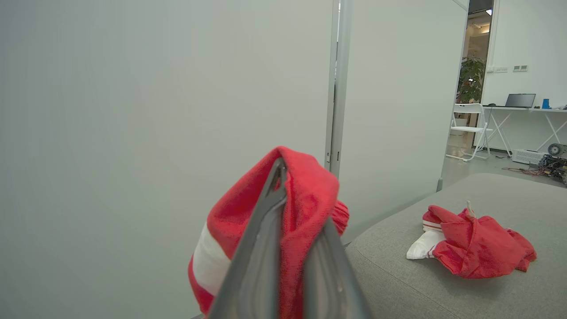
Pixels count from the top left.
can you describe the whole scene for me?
a gripper in the foreground holds a red and white piece of fabric in front of plain pale panels. on the right, another red and white cloth lies bunched up on a grey surface. further back there's a white table with a laptop on it, a white folding chair and some green leaves.
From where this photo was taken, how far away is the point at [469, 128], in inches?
I'd say 118.8 inches.
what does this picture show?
a gripper is holding up a piece of red and white fabric, with another crumpled red and white cloth lying on a grey surface nearby.
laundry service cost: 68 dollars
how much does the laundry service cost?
68 dollars
